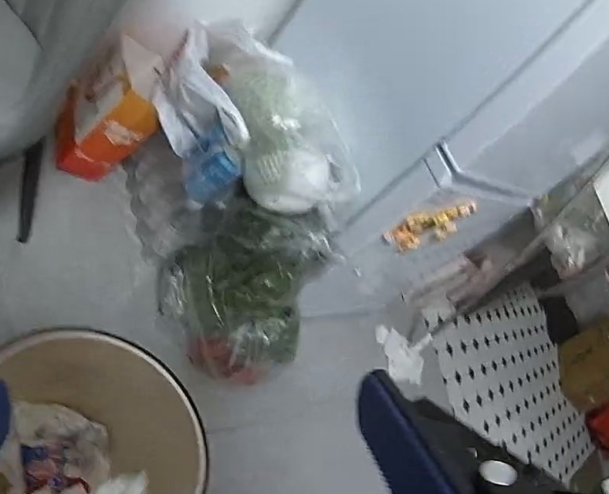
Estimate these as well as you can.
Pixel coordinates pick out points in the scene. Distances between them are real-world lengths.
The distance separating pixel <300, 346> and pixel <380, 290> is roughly 24.5 centimeters.
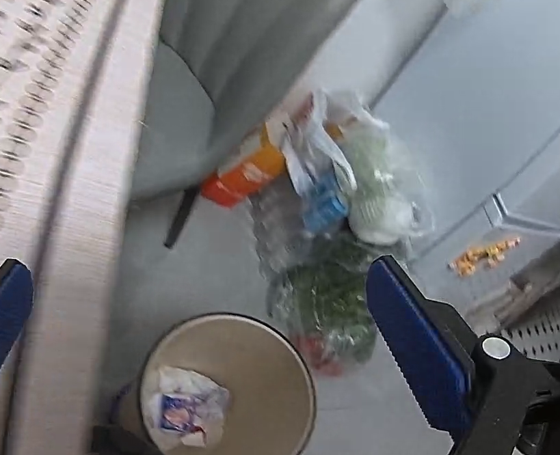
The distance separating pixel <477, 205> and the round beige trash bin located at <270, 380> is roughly 56.8 centimeters.
